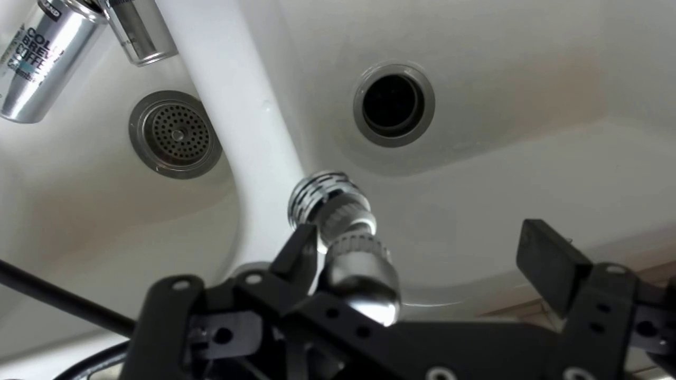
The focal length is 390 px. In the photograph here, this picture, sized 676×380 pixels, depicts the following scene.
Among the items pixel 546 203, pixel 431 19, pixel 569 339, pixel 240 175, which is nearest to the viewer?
pixel 569 339

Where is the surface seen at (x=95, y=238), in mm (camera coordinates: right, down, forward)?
(-335, 64, 529)

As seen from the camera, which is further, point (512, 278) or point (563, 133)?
point (563, 133)

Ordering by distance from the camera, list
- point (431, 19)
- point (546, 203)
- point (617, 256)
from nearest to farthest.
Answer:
point (617, 256)
point (546, 203)
point (431, 19)

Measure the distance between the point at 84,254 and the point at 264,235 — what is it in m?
0.34

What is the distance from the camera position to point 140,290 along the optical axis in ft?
1.42

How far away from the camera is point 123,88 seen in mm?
472

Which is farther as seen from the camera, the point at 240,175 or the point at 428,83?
the point at 428,83

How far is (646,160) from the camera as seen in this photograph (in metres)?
0.48

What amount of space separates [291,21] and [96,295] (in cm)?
39.7

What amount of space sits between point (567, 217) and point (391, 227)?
20.3cm

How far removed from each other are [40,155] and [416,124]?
0.50 metres

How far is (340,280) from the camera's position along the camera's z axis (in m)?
0.14

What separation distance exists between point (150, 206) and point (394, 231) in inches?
12.96

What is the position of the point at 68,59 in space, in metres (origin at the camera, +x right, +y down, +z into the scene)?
(-0.287, -0.140, 0.409)

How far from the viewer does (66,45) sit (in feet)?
1.30

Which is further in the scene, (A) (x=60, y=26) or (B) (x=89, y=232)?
(B) (x=89, y=232)

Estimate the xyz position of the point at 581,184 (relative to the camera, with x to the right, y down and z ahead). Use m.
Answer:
(0.297, -0.009, 0.481)

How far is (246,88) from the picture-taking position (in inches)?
11.12

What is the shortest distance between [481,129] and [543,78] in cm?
10.6

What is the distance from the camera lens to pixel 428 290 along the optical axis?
1.313ft

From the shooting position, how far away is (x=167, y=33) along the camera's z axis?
1.331 ft

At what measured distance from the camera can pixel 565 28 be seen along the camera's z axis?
0.52 metres
